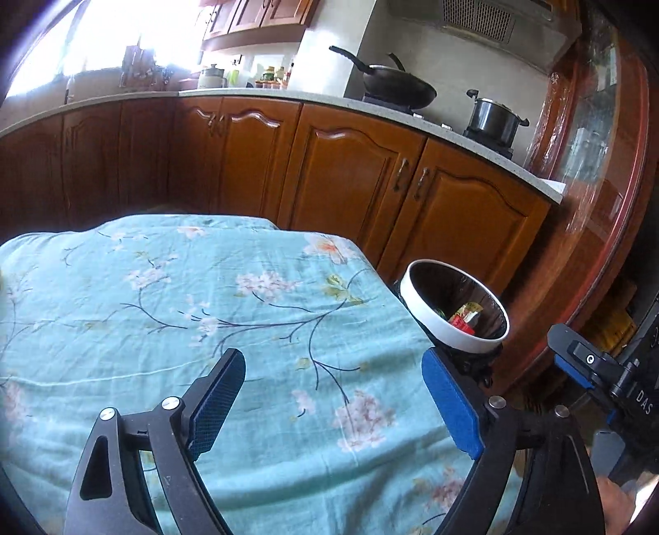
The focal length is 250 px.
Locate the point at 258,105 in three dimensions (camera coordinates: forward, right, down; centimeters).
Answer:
(84.7, -30.9, -73.3)

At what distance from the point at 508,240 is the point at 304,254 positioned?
678mm

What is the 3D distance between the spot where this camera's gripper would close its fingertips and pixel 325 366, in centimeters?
12.4

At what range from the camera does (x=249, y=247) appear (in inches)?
15.09

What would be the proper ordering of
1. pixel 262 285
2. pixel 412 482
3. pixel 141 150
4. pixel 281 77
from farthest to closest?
pixel 281 77 → pixel 141 150 → pixel 262 285 → pixel 412 482

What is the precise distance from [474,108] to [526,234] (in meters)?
0.54

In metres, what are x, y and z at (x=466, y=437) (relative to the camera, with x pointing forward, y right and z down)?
(0.065, 0.043, 0.050)

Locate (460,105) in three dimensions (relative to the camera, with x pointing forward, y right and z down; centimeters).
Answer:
(93.3, 62.9, -87.8)

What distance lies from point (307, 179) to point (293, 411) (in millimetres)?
874

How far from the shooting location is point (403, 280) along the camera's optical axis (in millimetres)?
387

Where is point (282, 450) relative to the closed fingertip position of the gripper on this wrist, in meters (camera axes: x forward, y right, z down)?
(0.035, -0.039, 0.093)

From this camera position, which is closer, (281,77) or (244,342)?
(244,342)

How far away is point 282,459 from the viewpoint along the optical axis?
0.16 meters

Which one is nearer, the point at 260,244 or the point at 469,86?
the point at 260,244

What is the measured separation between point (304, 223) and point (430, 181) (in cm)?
50.9

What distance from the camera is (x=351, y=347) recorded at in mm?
273

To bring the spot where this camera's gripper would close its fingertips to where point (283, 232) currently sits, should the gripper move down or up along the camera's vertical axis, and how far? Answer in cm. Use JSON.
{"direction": "up", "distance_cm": 12.5}

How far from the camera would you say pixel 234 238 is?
1.296ft

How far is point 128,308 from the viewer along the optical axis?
8.79 inches

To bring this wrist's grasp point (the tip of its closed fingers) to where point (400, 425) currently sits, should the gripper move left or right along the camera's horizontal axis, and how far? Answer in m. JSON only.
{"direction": "right", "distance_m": 0.062}

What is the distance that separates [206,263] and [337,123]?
0.70m

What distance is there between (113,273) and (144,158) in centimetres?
128.3

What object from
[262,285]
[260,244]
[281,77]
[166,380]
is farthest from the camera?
[281,77]

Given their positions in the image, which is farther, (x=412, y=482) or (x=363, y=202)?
(x=363, y=202)

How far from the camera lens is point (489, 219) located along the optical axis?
0.69 metres

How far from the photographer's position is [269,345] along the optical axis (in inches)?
9.80

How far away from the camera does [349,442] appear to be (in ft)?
0.60
